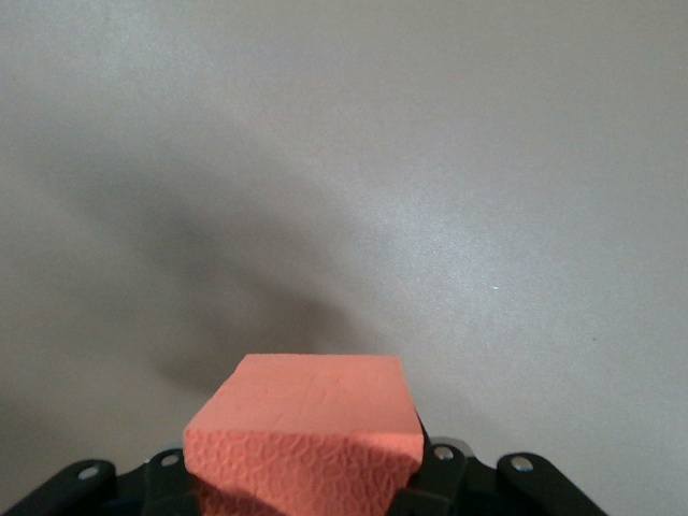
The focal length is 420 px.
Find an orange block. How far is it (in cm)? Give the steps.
Pixel: (304, 434)
Edges: (184, 435), (421, 435)
Apparent span = 421 - 184 = 237 px
Real span ~ 5.9 cm
Distance from the camera = focal length * real span / apparent span = 420 * 5.9 / 237 = 10.5 cm
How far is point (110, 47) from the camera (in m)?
0.223
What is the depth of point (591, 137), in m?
0.226
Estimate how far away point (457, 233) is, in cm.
23.0
